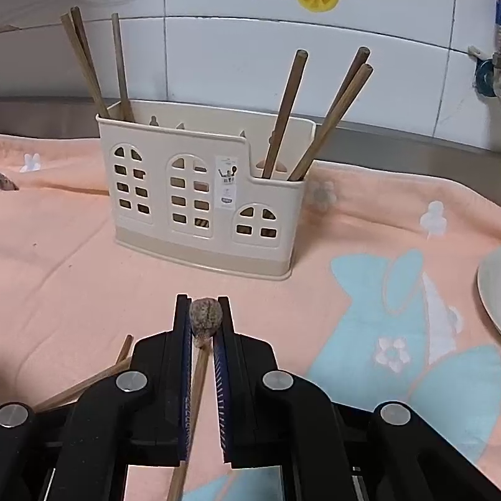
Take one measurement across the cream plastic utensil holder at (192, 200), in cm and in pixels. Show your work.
Actual size ~ 15.5 cm
Opposite edges: (187, 263), (208, 107)
Size in the image = sqrt((208 - 187)**2 + (263 - 107)**2) = 157 px
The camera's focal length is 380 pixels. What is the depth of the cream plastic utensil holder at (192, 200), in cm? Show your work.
Distance from the camera = focal length * actual size / size in the image = 380 * 15.5 / 157 = 37.5 cm
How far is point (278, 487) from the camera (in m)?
0.195
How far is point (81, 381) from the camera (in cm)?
26.6
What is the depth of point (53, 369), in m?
0.273
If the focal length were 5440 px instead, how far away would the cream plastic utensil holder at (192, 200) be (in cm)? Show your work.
Distance from the camera = focal length * actual size / size in the image = 5440 * 15.5 / 157 = 537.1 cm
